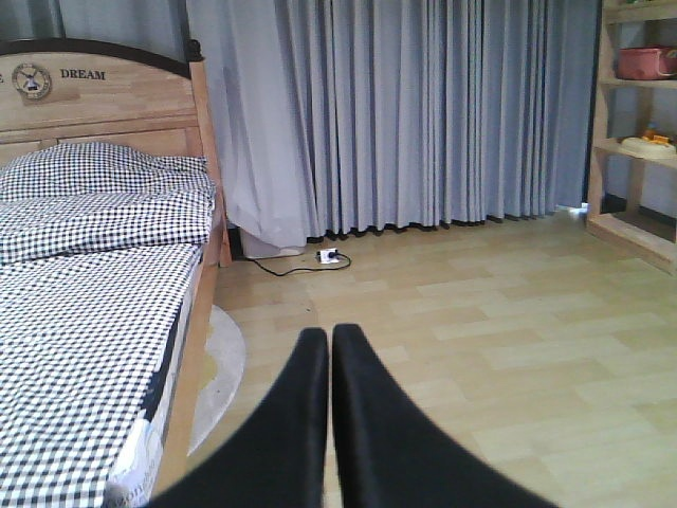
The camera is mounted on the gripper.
Query: Which is nearest the camera out of the spot at (416, 137) and the spot at (36, 267)?
[1] the spot at (416, 137)
[2] the spot at (36, 267)
Result: [2]
Query: How far does the camera sit from the spot at (543, 195)?
[1] 315 cm
[2] 200 cm
Result: [1]
Query: The spot at (602, 340) is how far from the camera?
[1] 106 cm
[2] 192 cm
[3] 59 cm
Result: [2]
Query: Please report the distance between the lens and the spot at (135, 147).
[1] 526 cm
[2] 253 cm
[3] 1094 cm
Result: [2]
Query: Find the real distance, not the image one, between the spot at (602, 340) and the spot at (177, 387).
[1] 667 cm
[2] 320 cm
[3] 73 cm
[4] 153 cm
Result: [4]
Query: Which is nearest the camera out of the spot at (433, 306) and the spot at (177, 387)?
[1] the spot at (177, 387)
[2] the spot at (433, 306)
Result: [1]
Query: Distance, the spot at (36, 267) to the spot at (135, 147)?
[1] 218 cm
[2] 109 cm
Result: [2]
